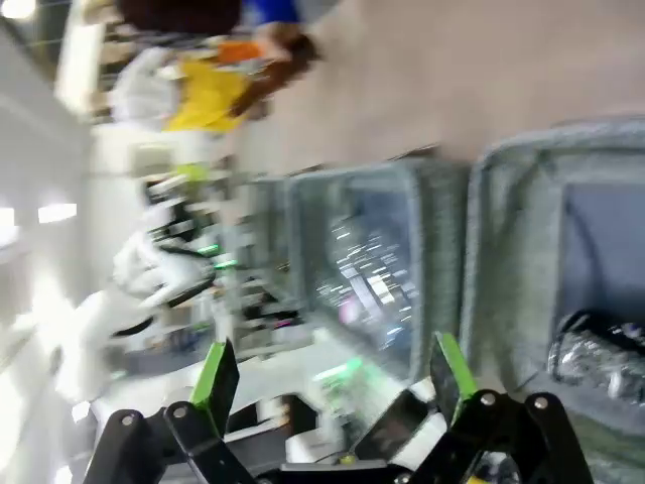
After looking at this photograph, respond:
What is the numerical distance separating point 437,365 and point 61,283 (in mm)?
4687

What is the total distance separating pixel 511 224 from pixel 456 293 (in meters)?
0.09

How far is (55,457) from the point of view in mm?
2313

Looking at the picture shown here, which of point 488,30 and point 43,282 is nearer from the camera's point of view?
point 488,30

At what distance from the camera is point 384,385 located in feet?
2.52

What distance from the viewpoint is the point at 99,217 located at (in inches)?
193.50

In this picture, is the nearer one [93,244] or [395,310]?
[395,310]

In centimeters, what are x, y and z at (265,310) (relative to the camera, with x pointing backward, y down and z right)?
(-236.8, 40.1, -38.2)

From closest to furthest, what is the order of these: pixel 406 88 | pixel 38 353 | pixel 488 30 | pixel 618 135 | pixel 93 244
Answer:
1. pixel 618 135
2. pixel 488 30
3. pixel 406 88
4. pixel 38 353
5. pixel 93 244

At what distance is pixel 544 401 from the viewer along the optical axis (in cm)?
8.7

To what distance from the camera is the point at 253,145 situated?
7.321 ft

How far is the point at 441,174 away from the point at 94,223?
5.88 m

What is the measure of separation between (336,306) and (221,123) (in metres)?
2.15

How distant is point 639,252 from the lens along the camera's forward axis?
0.632ft

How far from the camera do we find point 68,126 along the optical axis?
3871mm

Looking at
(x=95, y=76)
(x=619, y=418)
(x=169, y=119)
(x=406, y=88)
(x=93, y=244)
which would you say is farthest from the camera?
(x=93, y=244)

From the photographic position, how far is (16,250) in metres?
2.37

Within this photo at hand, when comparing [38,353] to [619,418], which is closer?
[619,418]

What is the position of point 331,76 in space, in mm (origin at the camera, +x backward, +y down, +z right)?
(-625, -320, 14)

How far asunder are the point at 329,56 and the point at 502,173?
1.654 ft

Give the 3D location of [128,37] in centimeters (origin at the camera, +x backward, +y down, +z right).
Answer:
(-152.8, -113.3, -104.5)

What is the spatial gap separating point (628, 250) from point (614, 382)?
0.10m

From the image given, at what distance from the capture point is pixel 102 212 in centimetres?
493.2
